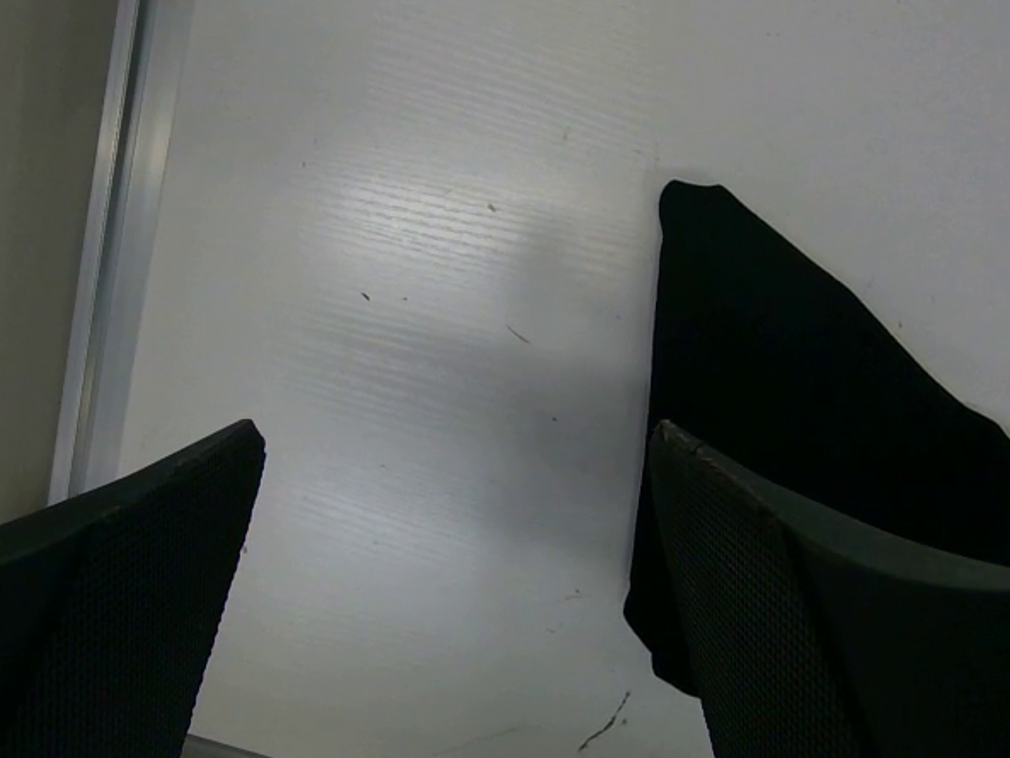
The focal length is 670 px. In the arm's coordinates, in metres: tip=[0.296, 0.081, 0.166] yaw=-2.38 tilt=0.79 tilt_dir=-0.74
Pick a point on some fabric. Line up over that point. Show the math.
Fabric: pixel (775, 367)
Spot straight below the gripper: (491, 360)
Offset right in the image ≈ 0.125 m
Offset up in the image ≈ -0.001 m
Image right, in the arm's axes = (cos(yaw), sin(yaw)) = (cos(-2.38), sin(-2.38)) = (-0.724, -0.690)
Image up, in the arm's axes = (-sin(yaw), cos(yaw)) = (0.690, -0.724)
Move = offset right × image right + offset up × image up = 0.125 × (-0.724, -0.690) + (-0.001) × (0.690, -0.724) = (-0.091, -0.086) m
Goal = tip + move = (0.296, 0.081) + (-0.091, -0.086) = (0.205, -0.005) m
Distance to move = √((-0.091)² + (-0.086)²) = 0.125 m
Lined up already (within 0.02 m)? 0.125 ≥ 0.02, so no
